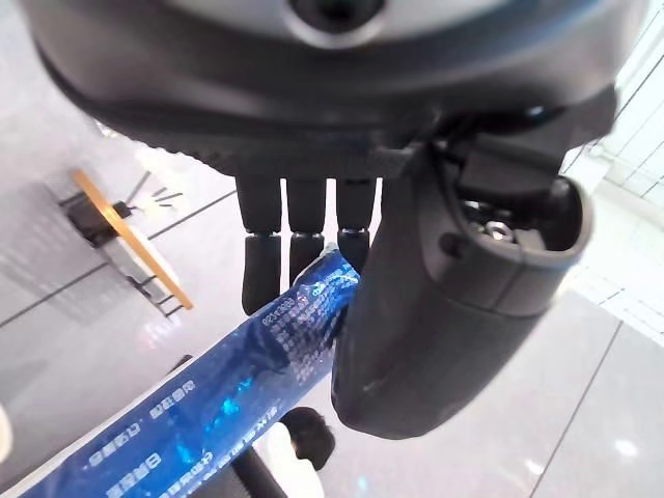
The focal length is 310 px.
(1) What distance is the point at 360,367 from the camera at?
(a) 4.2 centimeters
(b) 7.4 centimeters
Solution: (b)
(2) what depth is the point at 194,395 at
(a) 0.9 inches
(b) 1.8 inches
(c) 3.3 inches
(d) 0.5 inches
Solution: (c)
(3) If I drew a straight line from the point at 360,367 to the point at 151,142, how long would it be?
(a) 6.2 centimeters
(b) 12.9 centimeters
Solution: (a)
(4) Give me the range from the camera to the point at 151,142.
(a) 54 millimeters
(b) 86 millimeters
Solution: (a)
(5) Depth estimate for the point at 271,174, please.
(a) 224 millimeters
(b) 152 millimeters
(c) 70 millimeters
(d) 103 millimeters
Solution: (c)
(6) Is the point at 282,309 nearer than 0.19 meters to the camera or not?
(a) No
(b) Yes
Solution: (b)
